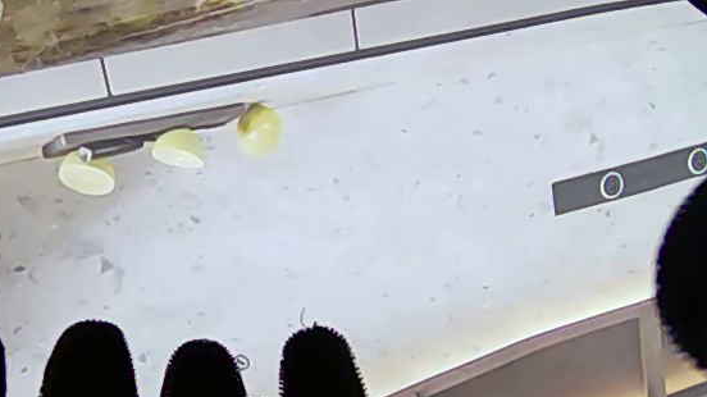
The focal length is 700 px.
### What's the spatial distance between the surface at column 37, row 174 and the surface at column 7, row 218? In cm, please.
4.3 cm

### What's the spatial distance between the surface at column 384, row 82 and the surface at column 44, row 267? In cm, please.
35.4 cm

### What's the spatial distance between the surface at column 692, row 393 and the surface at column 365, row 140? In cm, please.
50.4 cm

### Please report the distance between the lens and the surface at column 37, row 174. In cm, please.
54.2 cm

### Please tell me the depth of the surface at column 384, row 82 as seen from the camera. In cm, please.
68.8 cm

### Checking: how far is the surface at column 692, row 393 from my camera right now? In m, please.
0.859 m

